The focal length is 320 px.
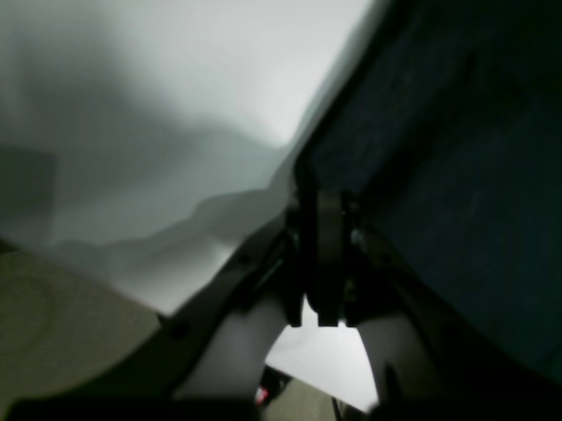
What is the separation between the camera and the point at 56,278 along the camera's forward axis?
81.0cm

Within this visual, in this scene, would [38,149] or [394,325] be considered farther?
[38,149]

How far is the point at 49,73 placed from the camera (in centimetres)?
12.1

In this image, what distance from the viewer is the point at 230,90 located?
12.8cm

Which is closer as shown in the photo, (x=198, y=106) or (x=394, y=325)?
(x=394, y=325)

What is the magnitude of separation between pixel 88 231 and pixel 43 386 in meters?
0.952

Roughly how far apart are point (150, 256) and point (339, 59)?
11.0 centimetres

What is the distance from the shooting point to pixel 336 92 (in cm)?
13.3

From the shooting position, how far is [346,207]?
4.01 inches

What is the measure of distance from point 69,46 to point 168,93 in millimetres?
35

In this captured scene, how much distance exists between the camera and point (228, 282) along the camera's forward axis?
76 millimetres

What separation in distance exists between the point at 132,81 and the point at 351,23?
89 millimetres

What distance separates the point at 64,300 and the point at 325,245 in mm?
915

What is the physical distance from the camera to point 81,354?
0.828 meters

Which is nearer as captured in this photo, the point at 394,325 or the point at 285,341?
the point at 394,325

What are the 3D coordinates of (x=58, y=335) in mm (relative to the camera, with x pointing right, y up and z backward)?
(-528, -302, -820)

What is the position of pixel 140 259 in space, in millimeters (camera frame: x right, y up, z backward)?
(-54, -19, -130)

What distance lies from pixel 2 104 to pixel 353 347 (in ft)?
0.541

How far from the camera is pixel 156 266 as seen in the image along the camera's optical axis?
131 mm

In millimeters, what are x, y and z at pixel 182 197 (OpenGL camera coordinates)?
(-38, 5, -130)

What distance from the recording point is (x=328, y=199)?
10.2cm
